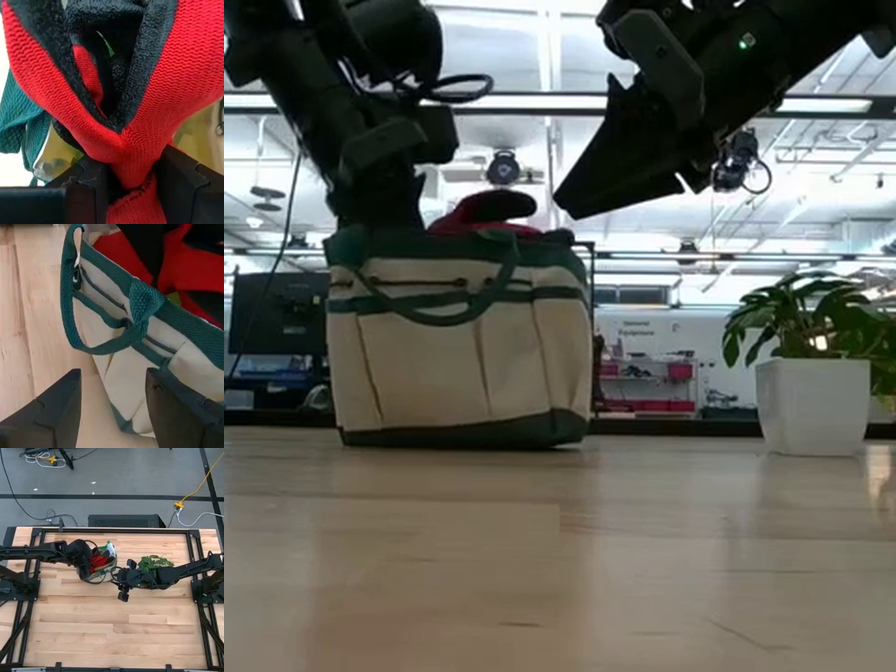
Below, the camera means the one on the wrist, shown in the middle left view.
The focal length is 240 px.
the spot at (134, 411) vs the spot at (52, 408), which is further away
the spot at (134, 411)
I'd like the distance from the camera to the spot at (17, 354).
10.9 inches
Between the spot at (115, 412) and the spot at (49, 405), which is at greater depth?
the spot at (115, 412)
